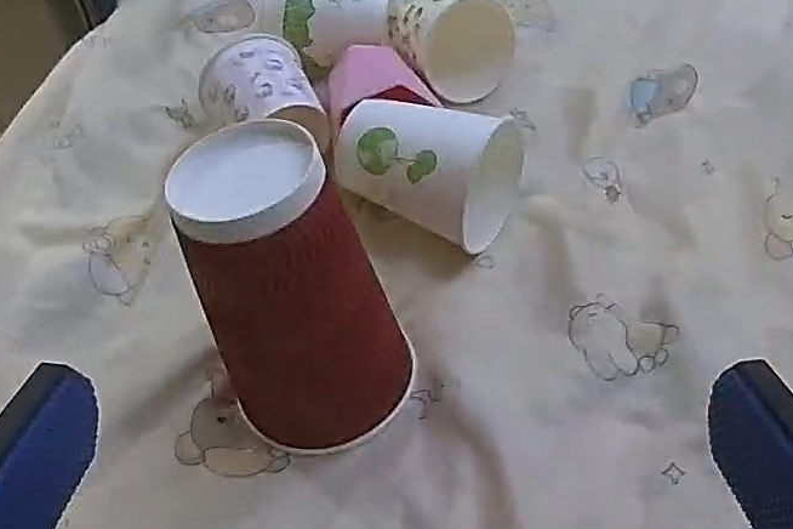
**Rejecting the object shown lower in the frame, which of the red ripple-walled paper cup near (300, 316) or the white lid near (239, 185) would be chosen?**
the white lid

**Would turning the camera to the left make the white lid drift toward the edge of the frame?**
no

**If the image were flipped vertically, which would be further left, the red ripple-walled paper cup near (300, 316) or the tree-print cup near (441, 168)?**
the red ripple-walled paper cup

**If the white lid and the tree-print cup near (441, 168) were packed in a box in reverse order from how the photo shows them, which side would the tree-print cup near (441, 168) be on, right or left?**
left

